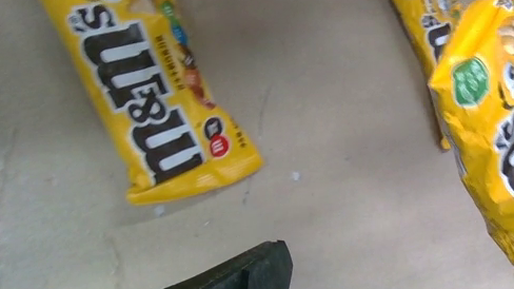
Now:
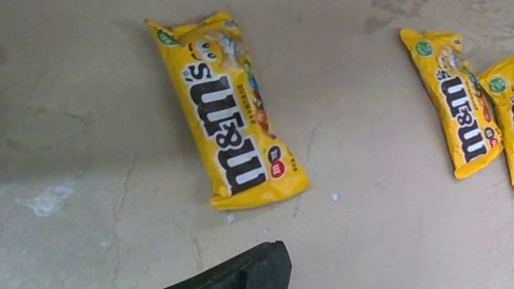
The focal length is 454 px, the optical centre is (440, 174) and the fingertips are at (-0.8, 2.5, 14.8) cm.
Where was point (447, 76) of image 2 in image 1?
[435, 23]
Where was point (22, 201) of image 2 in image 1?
out of view
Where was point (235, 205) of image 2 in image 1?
[161, 196]
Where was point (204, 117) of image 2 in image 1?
[109, 82]
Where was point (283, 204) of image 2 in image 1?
[229, 188]
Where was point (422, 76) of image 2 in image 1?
[405, 22]
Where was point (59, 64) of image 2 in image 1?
out of view
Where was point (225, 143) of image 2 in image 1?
[143, 117]
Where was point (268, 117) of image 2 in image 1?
[202, 79]
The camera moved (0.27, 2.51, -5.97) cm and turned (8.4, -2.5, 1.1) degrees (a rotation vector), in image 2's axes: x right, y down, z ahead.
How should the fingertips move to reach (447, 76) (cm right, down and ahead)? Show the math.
Same point in image 1: (435, 23)
Lens distortion: small
With the camera's turn undone = (435, 23) rotated by (-8.4, 2.5, -1.1) degrees = (453, 94)
Parallax in y = 94 - 76 = 18 px
Pixels from centre = 94 - 174 = -80 px
Depth = (focal length · move down - pixels from centre · move ahead) / parallax = (454 · 2.51 - (-80) · (-5.97)) / 18 = (1139.54 - 477.6) / 18 = 661.94 / 18 = 36.8 cm
Right of the camera = (x - centre x) · depth / focal length = (447 - 440) · 36.8 / 454 = 0.6 cm
Down from the camera = (y - centre y) · depth / focal length = (76 - 174) · 36.8 / 454 = -7.9 cm
Offset = (right, down, depth) - fingertips = (0.6, -7.9, 36.8) - (-0.8, 2.5, 14.8) = (1.4, -10.4, 22.0) cm
If I closed now, would that point be between the fingertips? no
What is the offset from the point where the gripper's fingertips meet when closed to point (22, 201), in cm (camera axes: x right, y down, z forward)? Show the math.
Same point in image 1: out of view, so can't triangulate
Depth by eye ≈ 22.7 cm
Right of the camera ≈ -21.2 cm
Down from the camera ≈ 1.4 cm
Offset = (right, down, depth) - fingertips = (-21.2, 1.4, 22.7) - (-0.8, 2.5, 14.8) = (-20.4, -1.1, 7.9) cm
If I closed now, would that point be between the fingertips? no
